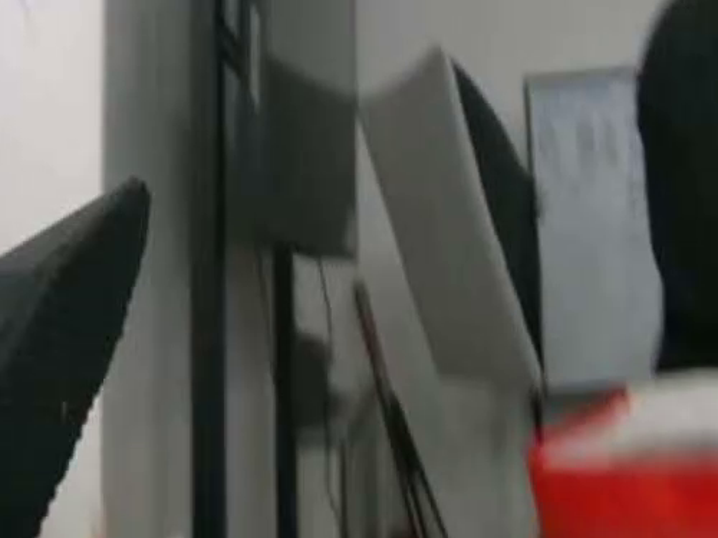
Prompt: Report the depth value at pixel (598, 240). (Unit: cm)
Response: 302.5

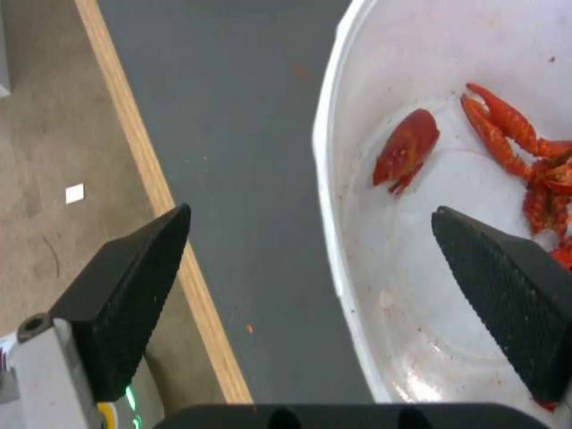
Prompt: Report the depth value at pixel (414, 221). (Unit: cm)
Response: 20.7

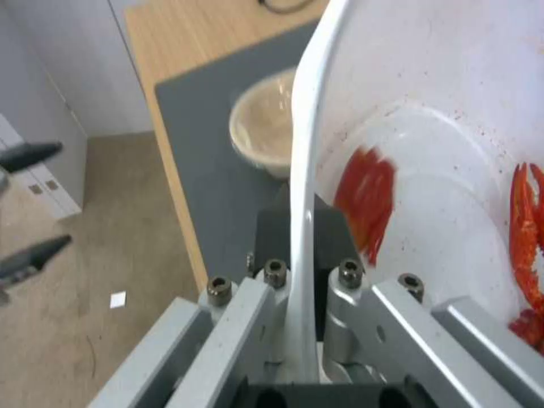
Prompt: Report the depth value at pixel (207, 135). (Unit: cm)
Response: 49.5

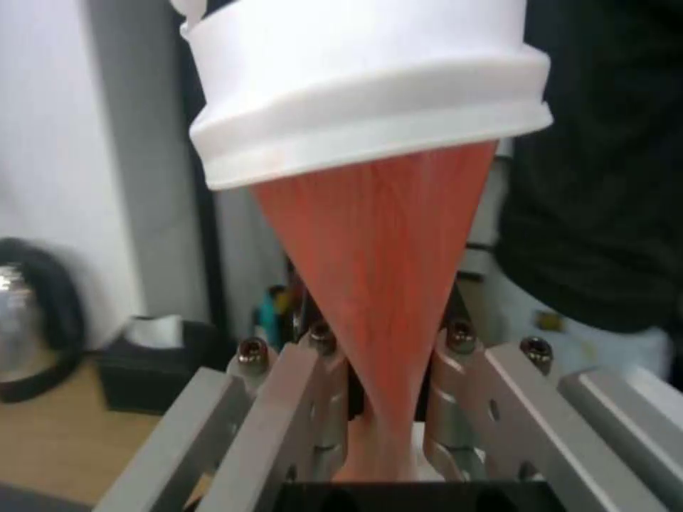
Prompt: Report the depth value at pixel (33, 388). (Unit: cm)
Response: 70.9

